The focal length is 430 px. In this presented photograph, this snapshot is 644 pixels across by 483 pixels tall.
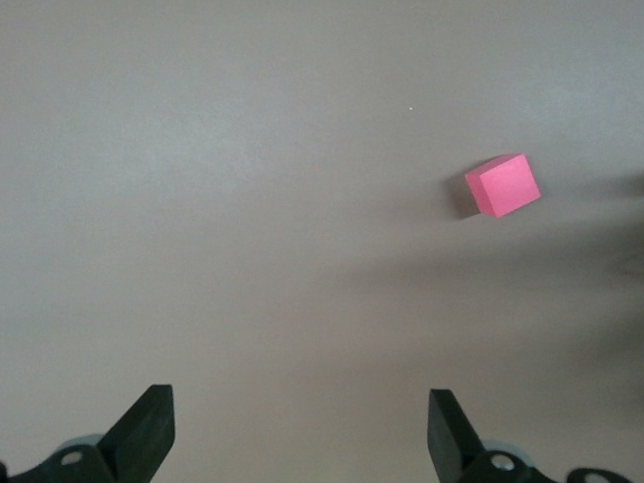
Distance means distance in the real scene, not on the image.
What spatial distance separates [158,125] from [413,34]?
355 mm

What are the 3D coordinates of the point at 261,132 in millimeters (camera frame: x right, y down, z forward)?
(-81, -145, 582)

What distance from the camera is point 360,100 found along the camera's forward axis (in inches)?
22.51

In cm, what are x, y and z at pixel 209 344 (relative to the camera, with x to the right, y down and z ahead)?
(-16.4, 15.2, 63.3)

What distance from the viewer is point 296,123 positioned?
1.899 feet

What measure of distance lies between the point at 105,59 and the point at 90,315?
0.35 m

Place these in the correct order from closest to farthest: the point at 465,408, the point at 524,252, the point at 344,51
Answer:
the point at 344,51
the point at 524,252
the point at 465,408

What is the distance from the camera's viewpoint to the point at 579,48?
1.820ft

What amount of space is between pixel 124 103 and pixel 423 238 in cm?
44.1

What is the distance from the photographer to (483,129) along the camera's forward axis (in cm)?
57.4

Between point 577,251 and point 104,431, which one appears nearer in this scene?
point 577,251

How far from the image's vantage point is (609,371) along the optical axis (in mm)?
626

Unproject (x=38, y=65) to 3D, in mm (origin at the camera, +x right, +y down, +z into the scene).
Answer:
(-372, -231, 574)

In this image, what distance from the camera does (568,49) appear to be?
1.822 ft

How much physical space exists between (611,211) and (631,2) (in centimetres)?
26.5

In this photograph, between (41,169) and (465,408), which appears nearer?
(41,169)

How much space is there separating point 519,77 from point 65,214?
64.2 centimetres

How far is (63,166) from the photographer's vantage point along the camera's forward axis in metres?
0.59

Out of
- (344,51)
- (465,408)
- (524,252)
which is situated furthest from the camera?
(465,408)

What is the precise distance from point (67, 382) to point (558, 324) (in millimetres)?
732

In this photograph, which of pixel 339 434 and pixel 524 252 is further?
pixel 339 434

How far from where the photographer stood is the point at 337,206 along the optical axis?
0.60 metres

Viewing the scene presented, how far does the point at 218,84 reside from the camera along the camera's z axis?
0.57 m
